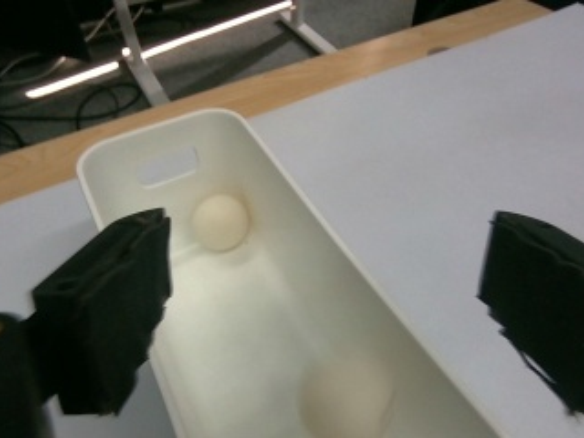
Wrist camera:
camera depth of pixel 269,103	45 centimeters
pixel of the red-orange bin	can't see any red-orange bin
line length pixel 464,117 to pixel 387,385	31 centimeters
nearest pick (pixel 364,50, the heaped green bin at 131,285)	heaped green bin not found
pixel 449,117 compared to the long white bin at 305,208, nearer	the long white bin at 305,208
